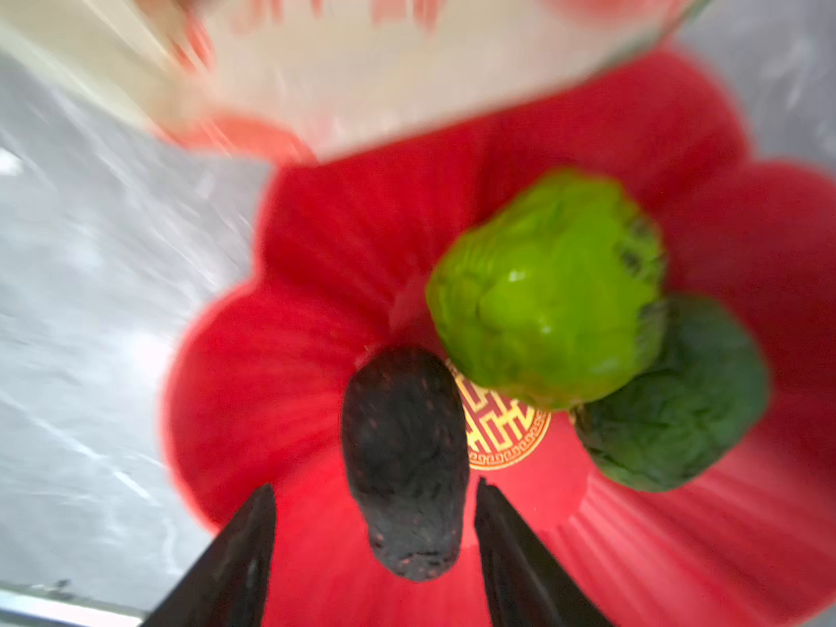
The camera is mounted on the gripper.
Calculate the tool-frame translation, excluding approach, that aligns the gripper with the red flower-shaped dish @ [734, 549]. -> Right: 15.3 centimetres, down: 6.4 centimetres.
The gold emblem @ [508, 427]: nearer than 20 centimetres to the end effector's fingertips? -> Yes.
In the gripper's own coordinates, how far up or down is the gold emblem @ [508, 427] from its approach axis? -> Down: 3.8 centimetres.
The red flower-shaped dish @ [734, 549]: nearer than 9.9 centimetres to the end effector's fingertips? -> No.
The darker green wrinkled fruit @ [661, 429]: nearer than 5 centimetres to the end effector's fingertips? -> No.
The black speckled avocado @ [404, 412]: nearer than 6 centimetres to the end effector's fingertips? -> Yes.
